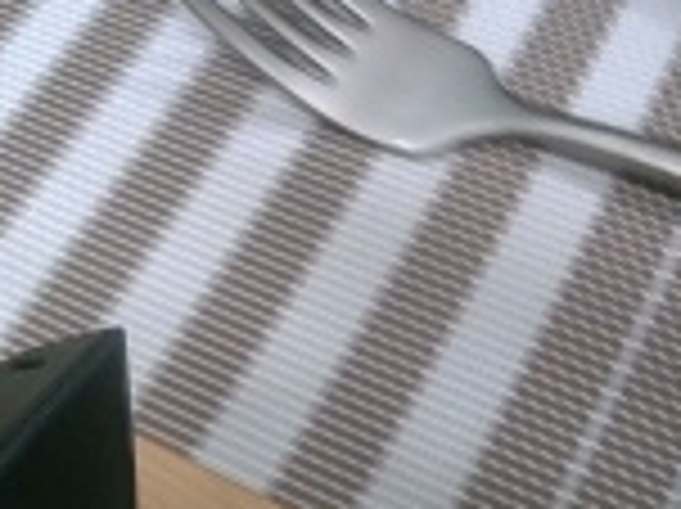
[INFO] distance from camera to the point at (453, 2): 0.166 m.
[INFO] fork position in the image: (620, 146)
